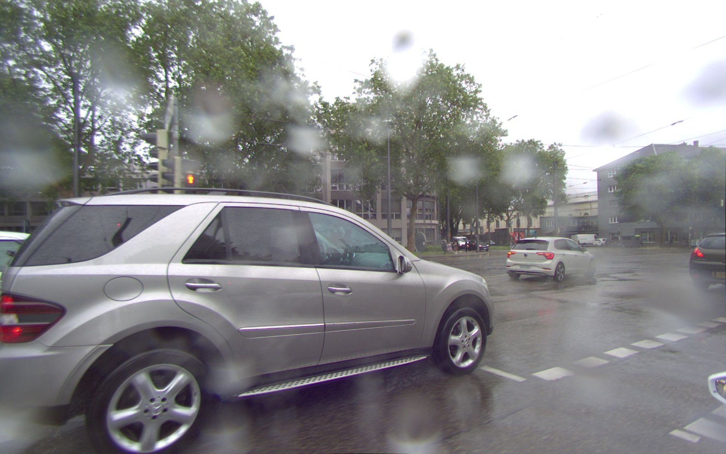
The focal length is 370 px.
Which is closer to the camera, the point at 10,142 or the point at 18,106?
the point at 18,106

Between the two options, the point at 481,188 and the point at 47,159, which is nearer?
the point at 47,159

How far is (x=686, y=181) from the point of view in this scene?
53.4 m

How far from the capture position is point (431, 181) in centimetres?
4038

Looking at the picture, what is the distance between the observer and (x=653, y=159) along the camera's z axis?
172ft

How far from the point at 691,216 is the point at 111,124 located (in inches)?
3347

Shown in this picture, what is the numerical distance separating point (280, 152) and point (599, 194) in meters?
65.7

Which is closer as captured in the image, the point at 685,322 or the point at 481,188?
the point at 685,322

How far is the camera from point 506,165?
64.8m

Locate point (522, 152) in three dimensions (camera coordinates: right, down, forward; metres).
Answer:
(26.50, -12.54, 63.09)

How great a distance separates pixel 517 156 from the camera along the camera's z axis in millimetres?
64997

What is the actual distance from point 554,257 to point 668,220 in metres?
67.8

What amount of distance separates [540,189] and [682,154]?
79.0 ft

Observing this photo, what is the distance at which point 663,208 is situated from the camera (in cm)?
5782

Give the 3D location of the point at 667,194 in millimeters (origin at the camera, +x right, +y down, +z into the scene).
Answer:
(44655, -5037, 55141)

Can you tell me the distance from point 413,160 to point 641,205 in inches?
1416

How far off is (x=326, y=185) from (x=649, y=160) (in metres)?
45.8

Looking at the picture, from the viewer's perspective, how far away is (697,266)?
382 inches

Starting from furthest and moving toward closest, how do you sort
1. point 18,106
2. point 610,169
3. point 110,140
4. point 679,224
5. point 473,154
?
1. point 610,169
2. point 679,224
3. point 473,154
4. point 110,140
5. point 18,106

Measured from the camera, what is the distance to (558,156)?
63055 mm

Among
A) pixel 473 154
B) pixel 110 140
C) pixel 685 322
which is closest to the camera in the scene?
pixel 685 322

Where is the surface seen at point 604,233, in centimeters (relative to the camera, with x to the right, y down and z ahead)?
(4643, 79, 7238)

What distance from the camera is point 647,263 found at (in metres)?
18.6
